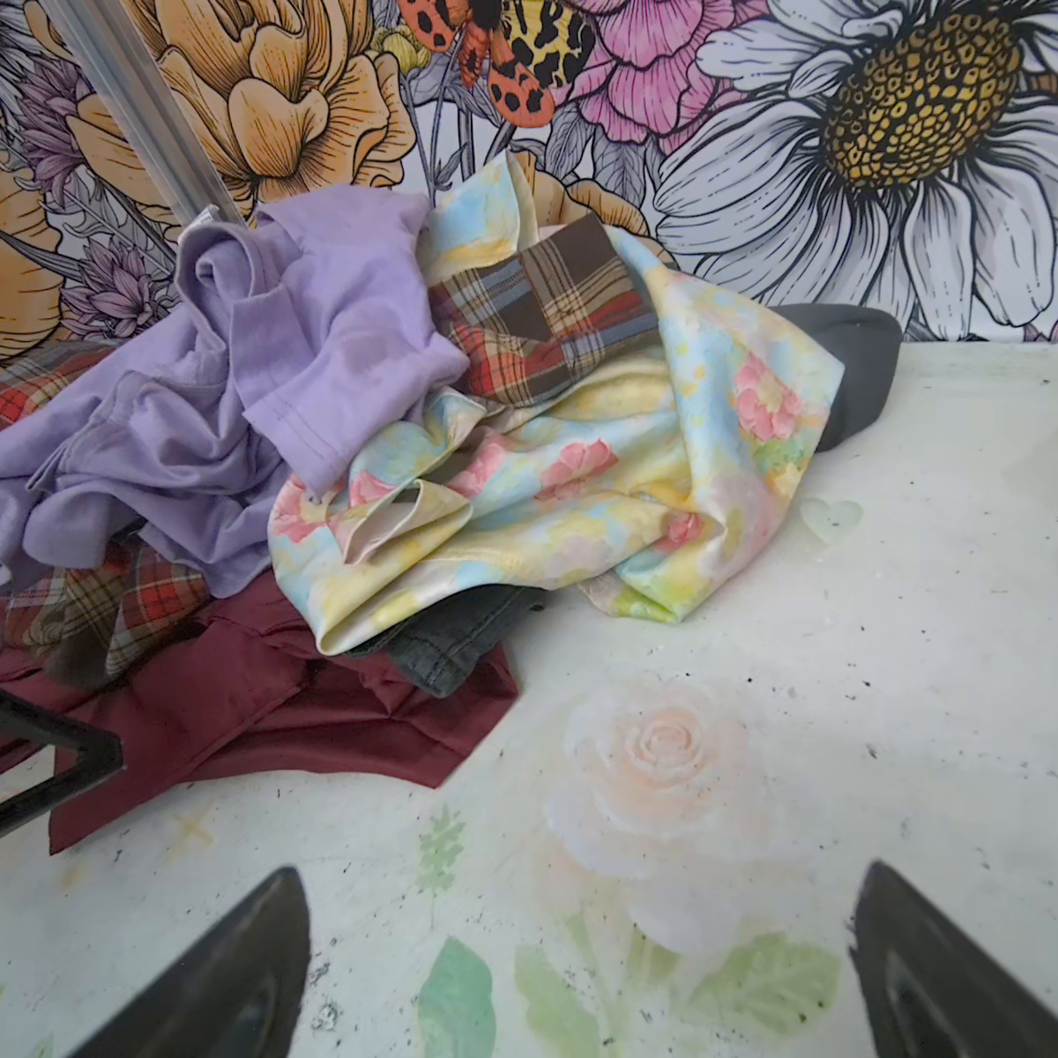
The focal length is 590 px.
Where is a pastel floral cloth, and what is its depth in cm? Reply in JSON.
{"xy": [624, 490], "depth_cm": 31.8}
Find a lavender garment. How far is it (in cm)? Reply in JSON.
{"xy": [259, 358], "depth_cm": 32.2}
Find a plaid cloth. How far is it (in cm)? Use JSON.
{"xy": [541, 314], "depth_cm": 35.9}
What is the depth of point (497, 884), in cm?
25.1
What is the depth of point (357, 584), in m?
0.246
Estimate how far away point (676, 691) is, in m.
0.289
